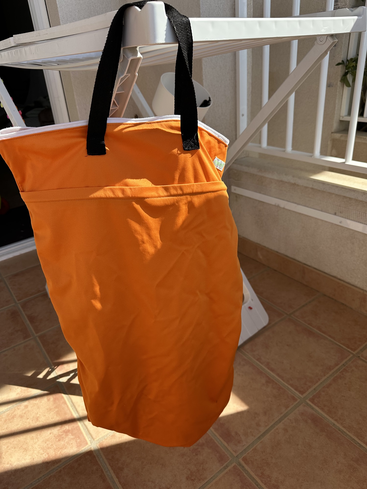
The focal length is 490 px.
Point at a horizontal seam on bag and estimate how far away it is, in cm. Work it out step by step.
Pixel: (131, 197)
Endpoints: (28, 202), (225, 190)
Apparent span = √((225 − 28)² + (202 − 190)²) = 197 px
Actual span ≈ 38.2 cm
Depth = focal length × actual span ÷ apparent span = 490 × 38.2 ÷ 197 = 95.0 cm
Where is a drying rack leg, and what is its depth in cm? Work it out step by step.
Pixel: (281, 95)
Endpoints: (224, 170), (331, 35)
Apparent span = √((331 − 224)² + (170 − 35)²) = 172 px
Actual span ≈ 45.5 cm
Depth = focal length × actual span ÷ apparent span = 490 × 45.5 ÷ 172 = 129.6 cm
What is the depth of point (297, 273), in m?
1.906
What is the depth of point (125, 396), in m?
1.098
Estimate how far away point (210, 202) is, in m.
1.016
